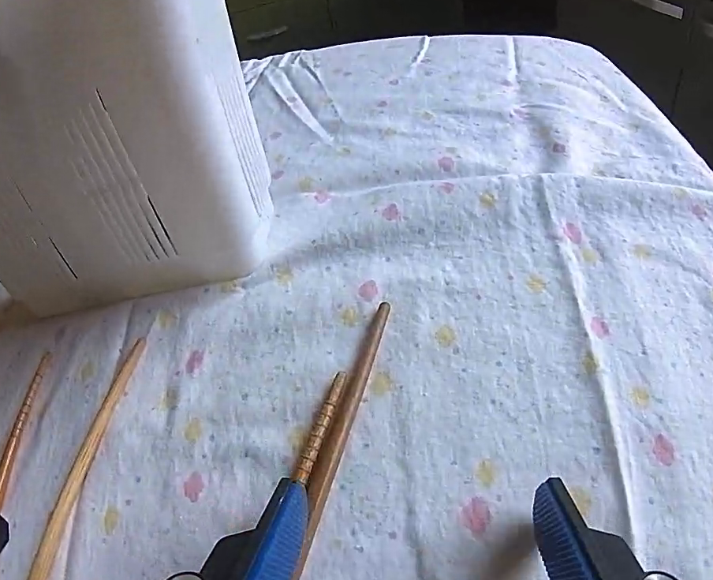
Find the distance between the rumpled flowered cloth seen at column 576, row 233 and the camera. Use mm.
185
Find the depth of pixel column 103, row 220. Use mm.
168
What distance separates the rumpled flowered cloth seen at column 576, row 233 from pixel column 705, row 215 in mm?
73
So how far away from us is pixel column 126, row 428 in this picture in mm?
156
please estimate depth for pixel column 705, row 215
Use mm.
184
